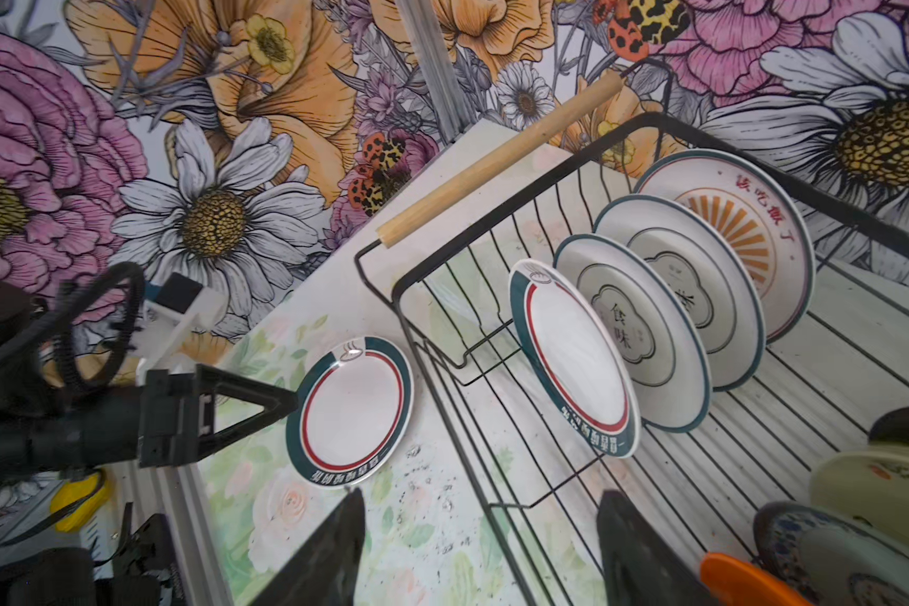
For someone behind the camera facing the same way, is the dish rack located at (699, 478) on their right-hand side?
yes
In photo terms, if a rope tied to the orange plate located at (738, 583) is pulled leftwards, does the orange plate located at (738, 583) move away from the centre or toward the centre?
toward the centre
